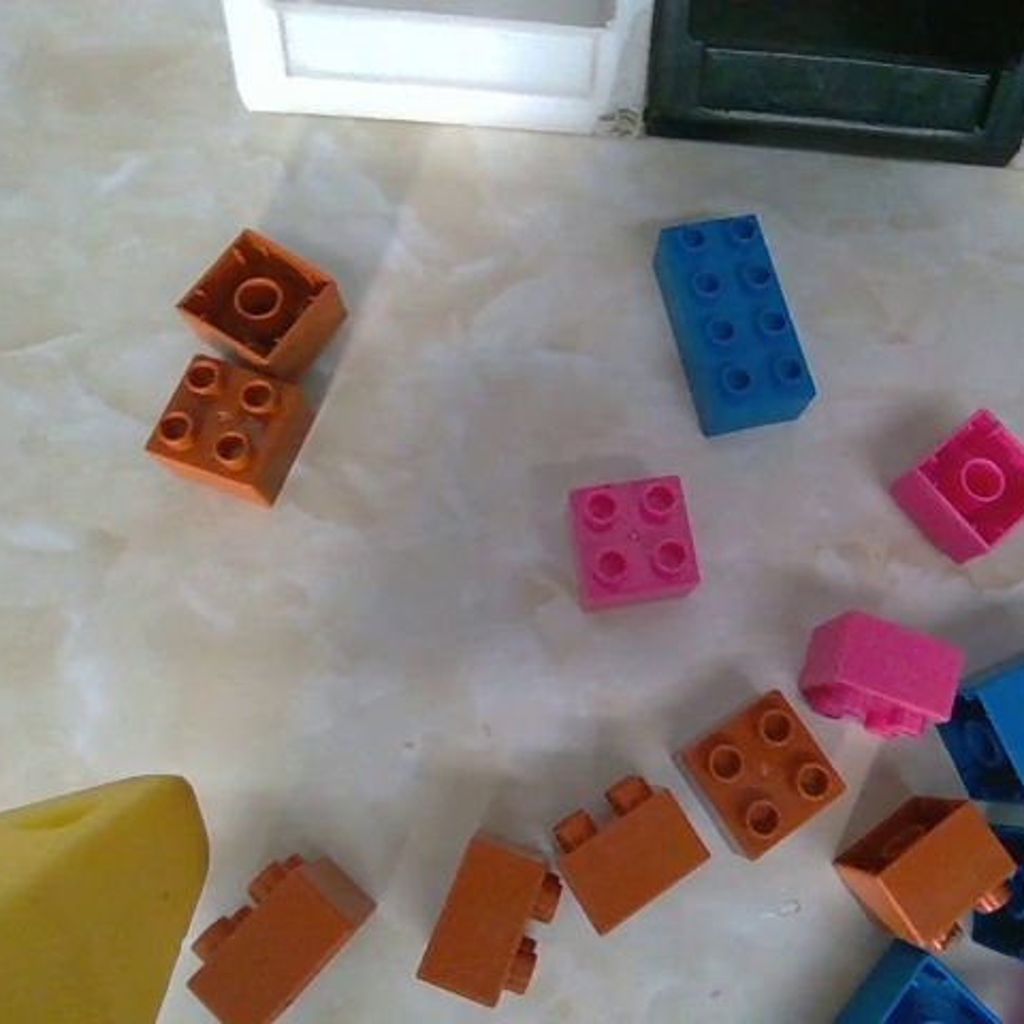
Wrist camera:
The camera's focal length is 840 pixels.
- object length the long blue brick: 6.6 centimetres
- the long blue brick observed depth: 24.7 centimetres
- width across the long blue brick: 3.4 centimetres
